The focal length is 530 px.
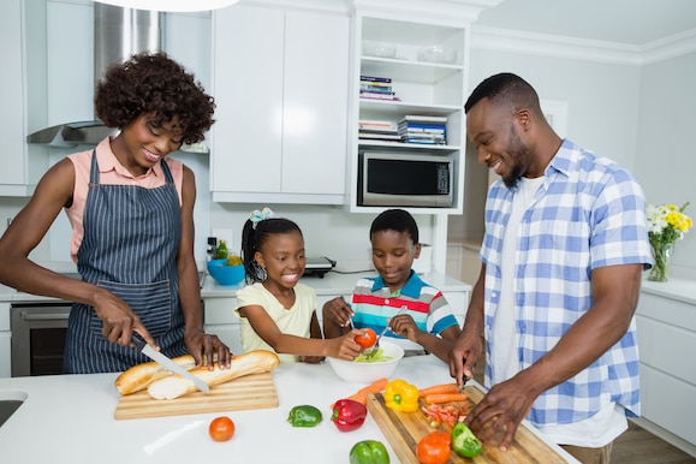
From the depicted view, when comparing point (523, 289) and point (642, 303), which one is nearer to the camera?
point (523, 289)

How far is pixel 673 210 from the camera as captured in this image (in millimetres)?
3110

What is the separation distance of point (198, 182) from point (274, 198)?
1.78 feet

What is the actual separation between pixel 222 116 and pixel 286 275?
1460 millimetres

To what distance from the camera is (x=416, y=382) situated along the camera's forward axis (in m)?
1.36

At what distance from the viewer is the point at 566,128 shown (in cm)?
373

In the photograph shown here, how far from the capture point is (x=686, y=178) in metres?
3.43

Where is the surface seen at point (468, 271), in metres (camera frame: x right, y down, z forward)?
(1.20, 0.39, 5.28)

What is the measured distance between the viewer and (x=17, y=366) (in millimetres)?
2407

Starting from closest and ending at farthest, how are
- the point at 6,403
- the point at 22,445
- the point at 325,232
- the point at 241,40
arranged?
1. the point at 22,445
2. the point at 6,403
3. the point at 241,40
4. the point at 325,232

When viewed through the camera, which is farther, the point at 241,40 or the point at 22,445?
the point at 241,40

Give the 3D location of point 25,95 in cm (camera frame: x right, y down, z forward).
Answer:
(-156, -66, 261)

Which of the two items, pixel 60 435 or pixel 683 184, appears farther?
pixel 683 184

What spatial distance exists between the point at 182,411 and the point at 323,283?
1.74m

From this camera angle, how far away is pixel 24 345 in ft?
7.87

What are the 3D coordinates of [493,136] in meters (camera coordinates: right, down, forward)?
(0.35, -0.23, 1.26)

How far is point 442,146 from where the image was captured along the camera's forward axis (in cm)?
301

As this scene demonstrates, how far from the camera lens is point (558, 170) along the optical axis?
1.24m

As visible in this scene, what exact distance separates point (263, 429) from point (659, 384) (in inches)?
108

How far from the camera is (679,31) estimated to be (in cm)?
332

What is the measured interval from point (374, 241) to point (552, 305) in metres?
0.67

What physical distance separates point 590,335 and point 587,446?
1.17 ft

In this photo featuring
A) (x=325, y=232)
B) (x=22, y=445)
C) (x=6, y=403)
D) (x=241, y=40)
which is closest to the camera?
(x=22, y=445)
